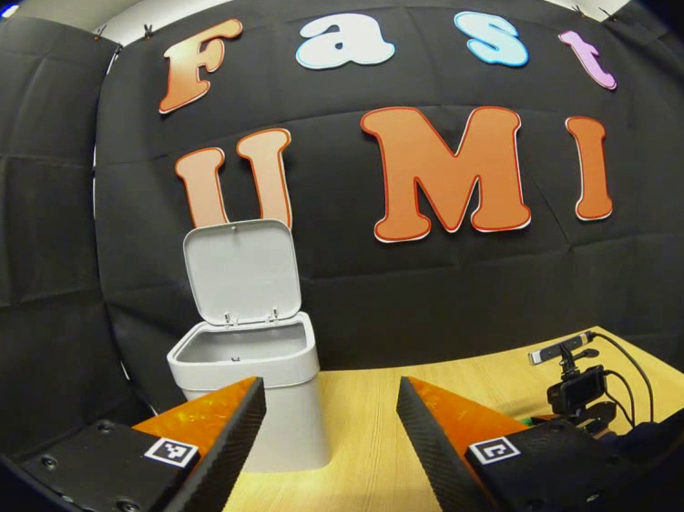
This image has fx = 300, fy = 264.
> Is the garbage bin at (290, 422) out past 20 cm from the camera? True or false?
true
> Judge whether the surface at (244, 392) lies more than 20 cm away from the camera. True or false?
false
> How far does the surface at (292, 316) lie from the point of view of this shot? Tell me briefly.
It's roughly 53.9 cm from the lens.
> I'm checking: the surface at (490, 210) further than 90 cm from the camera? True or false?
false
